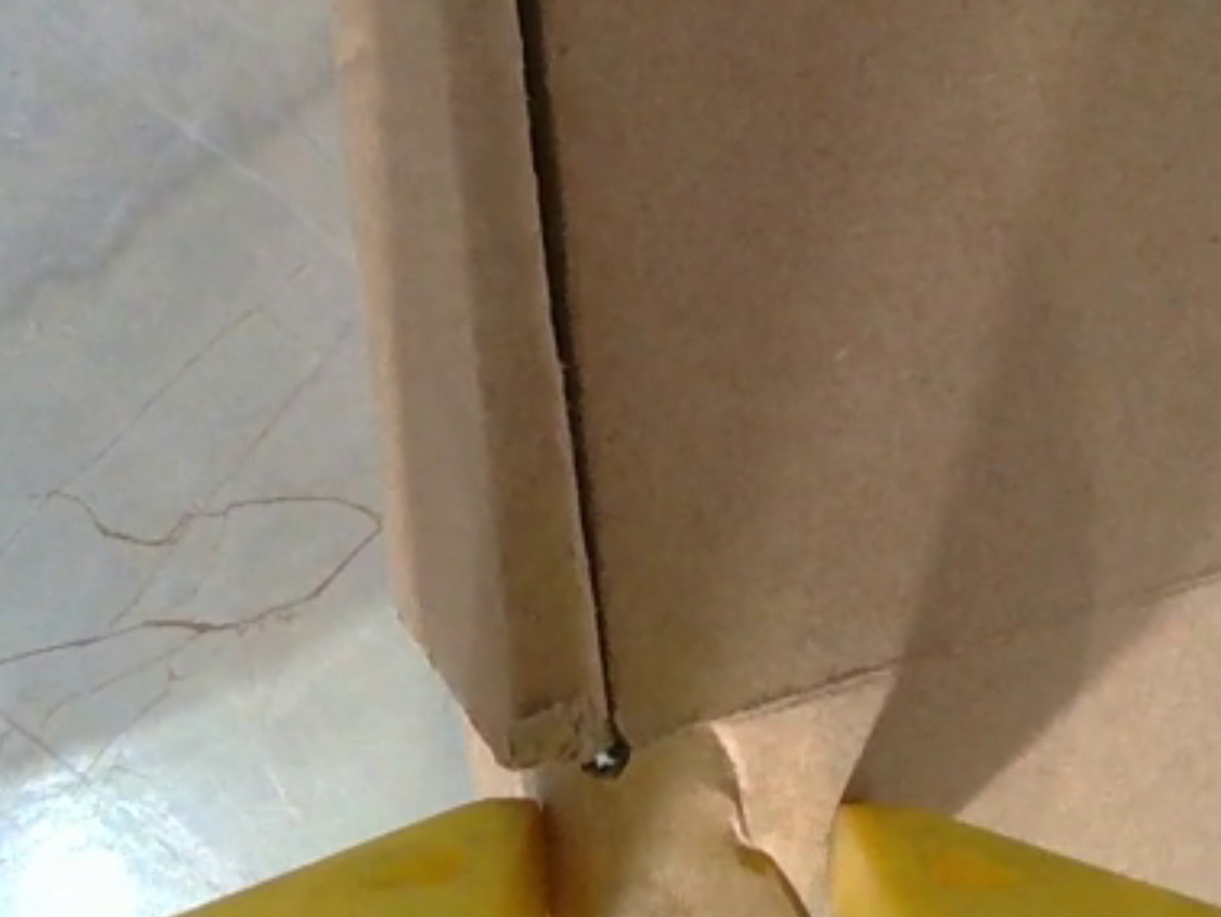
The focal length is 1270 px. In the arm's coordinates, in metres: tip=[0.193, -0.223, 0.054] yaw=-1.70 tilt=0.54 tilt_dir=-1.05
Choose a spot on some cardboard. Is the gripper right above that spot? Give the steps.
Cardboard: pixel (1054, 298)
Going straight down, the gripper lands at: (690, 871)
Offset right in the image ≈ 0.020 m
Offset up in the image ≈ 0.042 m
Image right, in the arm's axes = (cos(yaw), sin(yaw)) = (cos(-1.70), sin(-1.70)) = (-0.129, -0.992)
Image up, in the arm's axes = (-sin(yaw), cos(yaw)) = (0.992, -0.129)
Move = offset right * image right + offset up * image up = 0.020 * (-0.129, -0.992) + 0.042 * (0.992, -0.129) = (0.039, -0.025) m
Target = tip + move = (0.193, -0.223) + (0.039, -0.025) = (0.232, -0.248) m
Distance to move = sqrt(0.039^2 + (-0.025)^2) = 0.046 m
Lined up (within 0.02 m)? 0.046 >= 0.02, so no
